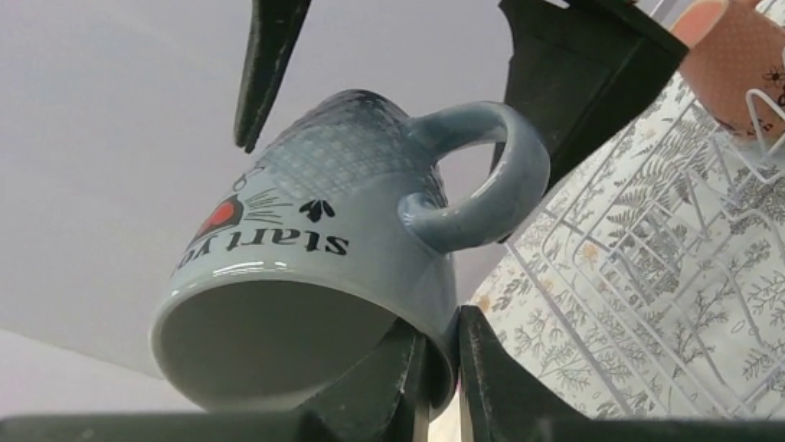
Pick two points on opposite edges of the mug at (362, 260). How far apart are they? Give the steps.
True size ≈ 5.7 cm
Edges: (224, 197), (456, 303)
Size in pixels = sqrt((456 - 224)^2 + (303 - 197)^2) = 255 px
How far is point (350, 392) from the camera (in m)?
0.086
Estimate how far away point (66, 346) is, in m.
0.642
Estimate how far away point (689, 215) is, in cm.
44.5
